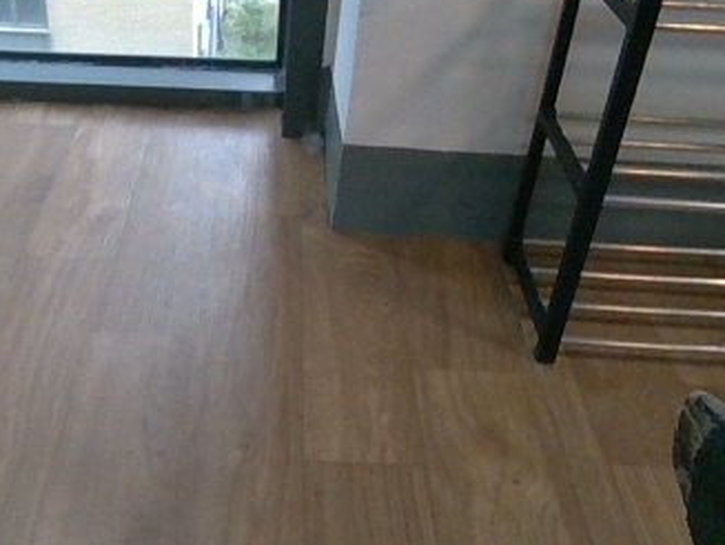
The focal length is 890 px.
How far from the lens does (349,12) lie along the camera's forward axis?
3.292 ft

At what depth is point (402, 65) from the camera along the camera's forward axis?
971mm

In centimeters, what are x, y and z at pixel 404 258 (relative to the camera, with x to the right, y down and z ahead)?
(4.5, -1.7, 103.2)

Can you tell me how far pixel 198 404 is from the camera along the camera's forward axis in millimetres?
801

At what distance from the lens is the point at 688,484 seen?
0.106 metres

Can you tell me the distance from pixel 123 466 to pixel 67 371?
13.5cm

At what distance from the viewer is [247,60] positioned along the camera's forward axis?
1499 mm

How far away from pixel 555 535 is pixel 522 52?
49.7 cm

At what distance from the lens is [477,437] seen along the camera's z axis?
0.807 meters

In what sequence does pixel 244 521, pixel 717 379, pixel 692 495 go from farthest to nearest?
pixel 717 379, pixel 244 521, pixel 692 495

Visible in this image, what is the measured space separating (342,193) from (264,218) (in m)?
0.103

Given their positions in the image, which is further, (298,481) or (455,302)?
(455,302)

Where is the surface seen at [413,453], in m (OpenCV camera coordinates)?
(0.041, 0.154, 0.783)

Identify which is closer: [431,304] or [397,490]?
[397,490]

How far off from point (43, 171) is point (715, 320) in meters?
0.822

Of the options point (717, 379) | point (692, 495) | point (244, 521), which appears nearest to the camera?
point (692, 495)

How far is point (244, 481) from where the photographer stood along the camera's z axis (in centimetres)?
73.6

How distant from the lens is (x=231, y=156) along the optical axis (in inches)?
48.28

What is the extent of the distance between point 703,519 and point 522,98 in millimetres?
931

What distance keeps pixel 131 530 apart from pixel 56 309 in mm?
300

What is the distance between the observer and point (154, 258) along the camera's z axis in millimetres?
987

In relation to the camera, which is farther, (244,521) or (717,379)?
(717,379)

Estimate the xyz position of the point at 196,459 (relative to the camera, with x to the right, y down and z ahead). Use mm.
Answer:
(-141, 159, 747)
